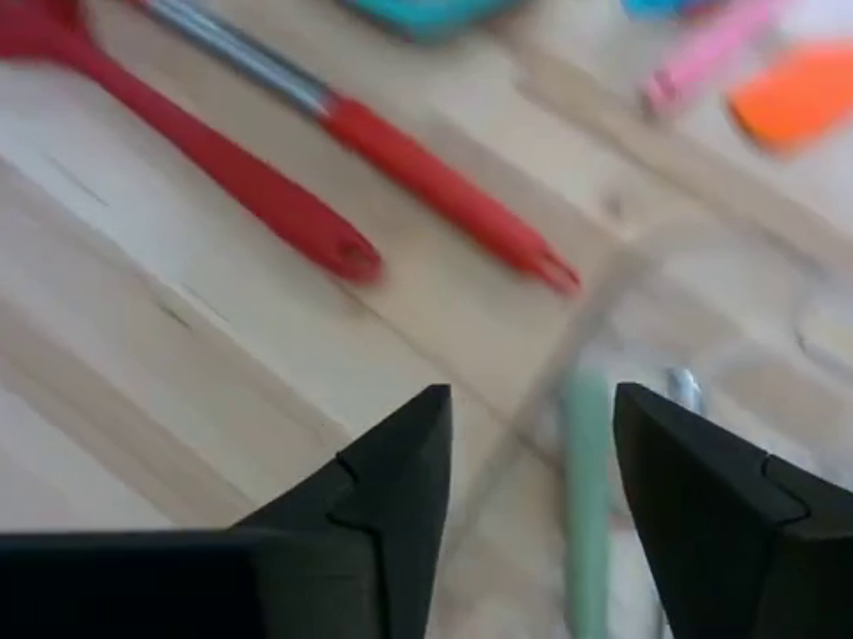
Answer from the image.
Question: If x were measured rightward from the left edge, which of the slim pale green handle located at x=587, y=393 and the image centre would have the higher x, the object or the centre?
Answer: the object

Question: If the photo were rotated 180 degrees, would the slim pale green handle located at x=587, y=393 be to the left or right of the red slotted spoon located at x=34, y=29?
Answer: left

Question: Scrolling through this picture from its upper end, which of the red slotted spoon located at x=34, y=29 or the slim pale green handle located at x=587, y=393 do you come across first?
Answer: the red slotted spoon

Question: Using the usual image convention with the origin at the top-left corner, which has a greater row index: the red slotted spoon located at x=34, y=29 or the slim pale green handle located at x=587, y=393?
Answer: the slim pale green handle

